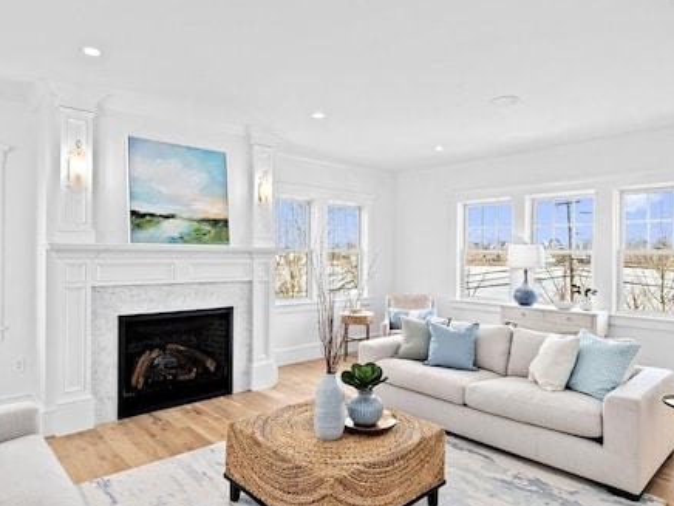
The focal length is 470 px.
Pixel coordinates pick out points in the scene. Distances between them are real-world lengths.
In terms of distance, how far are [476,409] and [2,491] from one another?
9.17ft

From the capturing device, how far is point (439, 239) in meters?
6.55

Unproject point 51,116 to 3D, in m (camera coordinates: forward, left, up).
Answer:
(3.58, 2.19, 1.04)

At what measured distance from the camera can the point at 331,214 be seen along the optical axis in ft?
21.0

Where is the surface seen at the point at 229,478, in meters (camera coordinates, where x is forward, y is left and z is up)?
(2.62, 0.60, -1.26)

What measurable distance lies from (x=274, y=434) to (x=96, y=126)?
9.53 ft

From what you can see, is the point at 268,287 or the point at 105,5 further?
the point at 268,287

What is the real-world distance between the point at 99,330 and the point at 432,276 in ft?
14.2

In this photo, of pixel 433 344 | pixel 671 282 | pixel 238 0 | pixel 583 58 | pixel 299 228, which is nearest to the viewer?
pixel 238 0

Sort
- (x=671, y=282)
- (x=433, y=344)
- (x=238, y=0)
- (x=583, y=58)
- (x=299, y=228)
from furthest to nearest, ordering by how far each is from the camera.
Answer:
(x=299, y=228) → (x=671, y=282) → (x=433, y=344) → (x=583, y=58) → (x=238, y=0)

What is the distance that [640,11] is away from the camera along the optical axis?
240 centimetres

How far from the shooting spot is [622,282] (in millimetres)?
5036

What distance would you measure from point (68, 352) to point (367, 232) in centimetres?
411

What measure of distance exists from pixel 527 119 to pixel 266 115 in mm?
2384

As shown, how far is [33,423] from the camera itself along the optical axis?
8.00 ft

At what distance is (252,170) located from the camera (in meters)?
4.73

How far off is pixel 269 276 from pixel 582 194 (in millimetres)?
3580

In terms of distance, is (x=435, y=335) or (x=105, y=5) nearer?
(x=105, y=5)

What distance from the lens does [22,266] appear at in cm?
390

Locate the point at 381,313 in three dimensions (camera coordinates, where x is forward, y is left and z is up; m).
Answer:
(6.92, -0.65, -0.89)

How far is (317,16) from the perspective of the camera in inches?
97.5

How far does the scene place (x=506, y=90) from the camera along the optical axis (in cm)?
356
